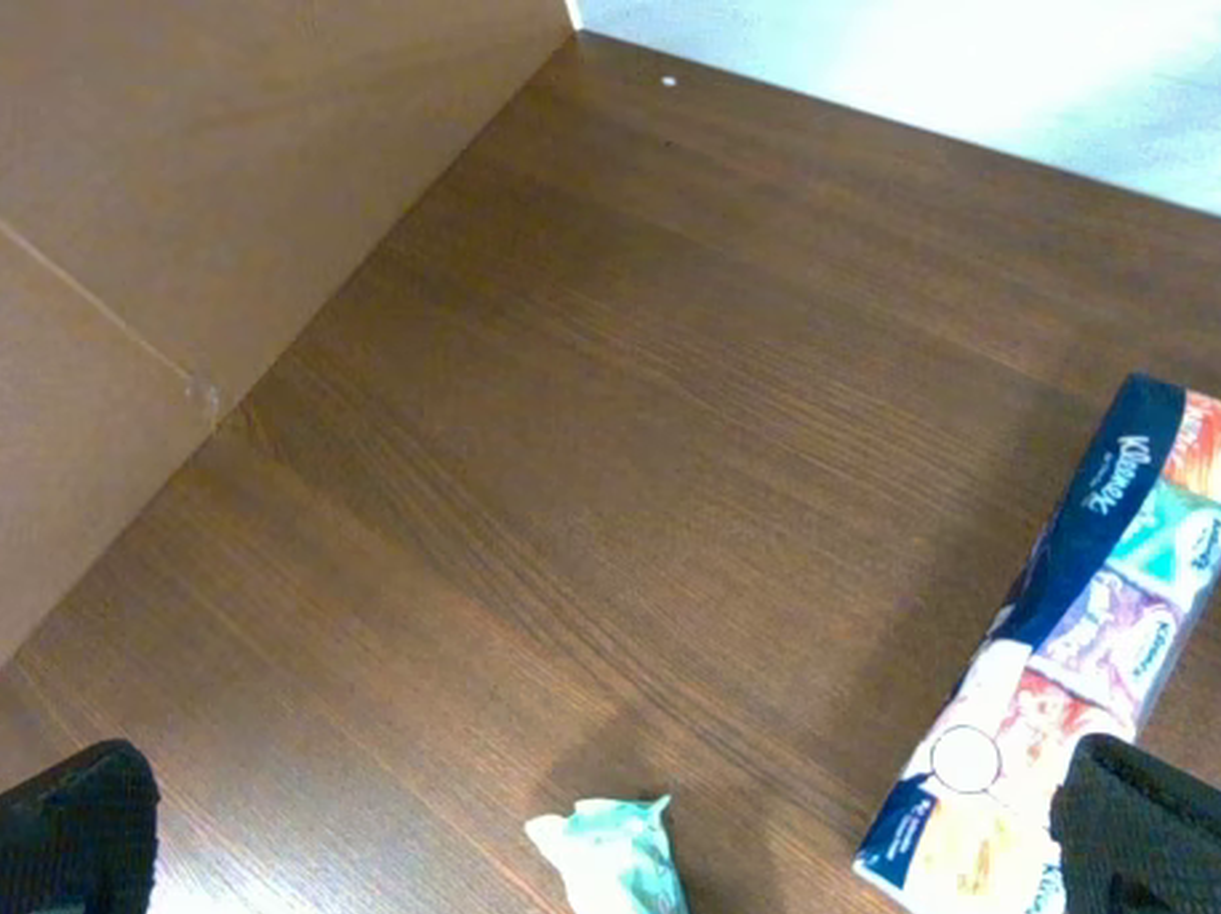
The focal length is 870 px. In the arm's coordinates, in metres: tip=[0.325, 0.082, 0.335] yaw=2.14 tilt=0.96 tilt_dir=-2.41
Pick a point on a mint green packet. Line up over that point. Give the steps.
Mint green packet: pixel (603, 843)
Spot straight below the gripper: (796, 900)
Error right in the picture ≈ -0.078 m
Error up in the picture ≈ 0.020 m
Picture right, in the arm's axes = (cos(yaw), sin(yaw)) = (cos(2.14), sin(2.14)) = (-0.539, 0.842)
Picture up, in the arm's axes = (-sin(yaw), cos(yaw)) = (-0.842, -0.539)
Move = error right × picture right + error up × picture up = -0.078 × (-0.539, 0.842) + 0.020 × (-0.842, -0.539) = (0.025, -0.076) m
New position = tip + move = (0.325, 0.082) + (0.025, -0.076) = (0.350, 0.006) m
Length of the move = √(0.025² + (-0.076)²) = 0.080 m
Lined up to begin with (within 0.02 m)? 0.080 ≥ 0.02, so no
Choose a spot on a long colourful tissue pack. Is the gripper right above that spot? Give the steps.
Long colourful tissue pack: pixel (1185, 457)
Spot straight below the gripper: (796, 900)
Error right in the picture ≈ 0.189 m
Error up in the picture ≈ 0.177 m
Picture right, in the arm's axes = (cos(yaw), sin(yaw)) = (cos(2.14), sin(2.14)) = (-0.539, 0.842)
Picture up, in the arm's axes = (-sin(yaw), cos(yaw)) = (-0.842, -0.539)
Move = error right × picture right + error up × picture up = 0.189 × (-0.539, 0.842) + 0.177 × (-0.842, -0.539) = (-0.251, 0.064) m
New position = tip + move = (0.325, 0.082) + (-0.251, 0.064) = (0.074, 0.146) m
Length of the move = √((-0.251)² + 0.064²) = 0.259 m
Lined up (within 0.02 m)? 0.259 ≥ 0.02, so no
